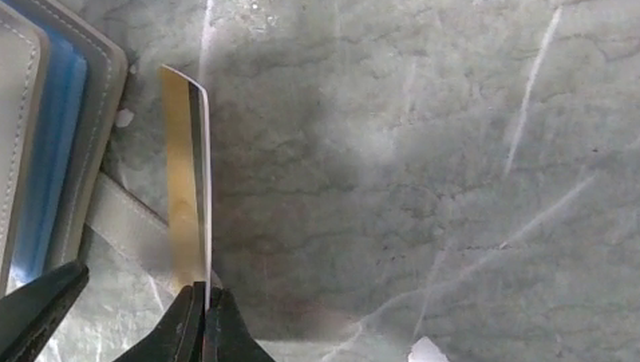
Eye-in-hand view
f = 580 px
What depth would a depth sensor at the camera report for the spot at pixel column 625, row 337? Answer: It's about 0.122 metres away.
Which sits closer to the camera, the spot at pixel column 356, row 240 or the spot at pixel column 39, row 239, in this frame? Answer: The spot at pixel column 356, row 240 is in front.
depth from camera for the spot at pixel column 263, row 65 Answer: 0.142 metres.
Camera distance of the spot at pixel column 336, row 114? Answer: The camera is 0.137 metres from the spot at pixel column 336, row 114.
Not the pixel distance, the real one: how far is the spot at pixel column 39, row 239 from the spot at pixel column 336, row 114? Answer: ~0.108 metres
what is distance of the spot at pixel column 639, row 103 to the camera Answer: 0.111 metres from the camera.
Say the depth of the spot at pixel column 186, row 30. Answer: Roughly 0.149 metres from the viewpoint.
